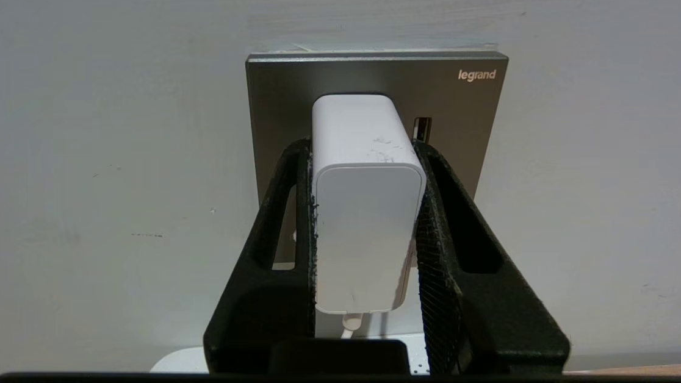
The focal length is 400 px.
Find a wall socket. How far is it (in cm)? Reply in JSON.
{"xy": [467, 103], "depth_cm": 14.2}
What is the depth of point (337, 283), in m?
0.12
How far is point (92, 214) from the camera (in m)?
0.17
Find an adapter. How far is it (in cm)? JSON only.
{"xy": [363, 188], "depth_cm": 10.5}
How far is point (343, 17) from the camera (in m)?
0.13
